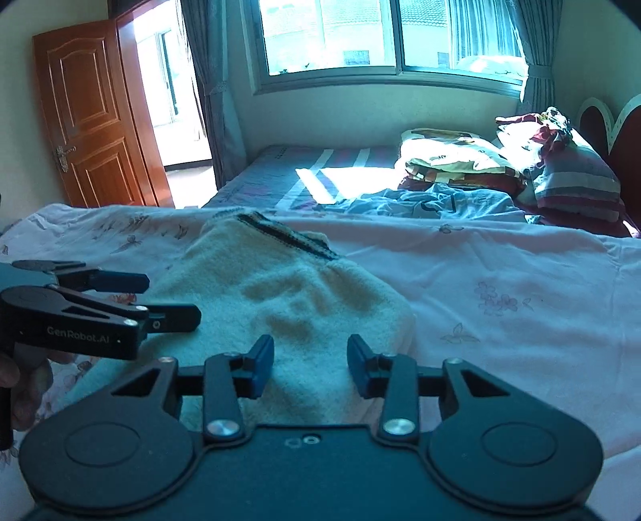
Guess how far the spot at (510, 343) is from the lens. (in centimetres) Number only. 19.1
From where this photo was taken, how far away is the wooden door seen at (93, 116), in centimetres? Number only. 154.0
The spot at (206, 93) nearer to the lens than the spot at (380, 287)? (yes/no) no
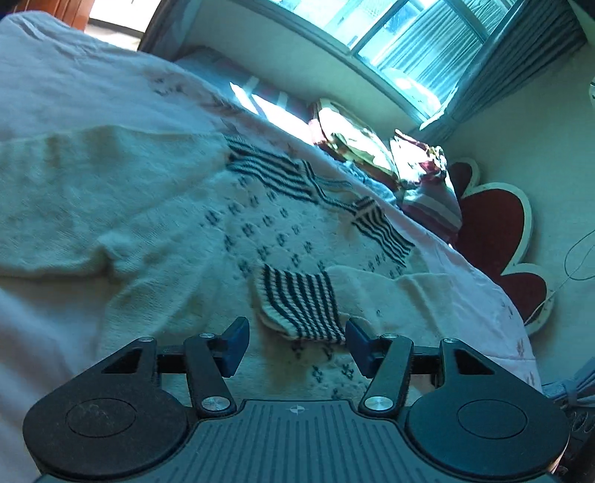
Guess how far the spot at (481, 248) is from the lens. (in centimetres) Number only. 143.8
From where this photo was taken, how far away is the spot at (491, 110), in centimetres? Number only. 148.0
The spot at (64, 263) nearer to the lens than the spot at (448, 130)? (yes/no) yes
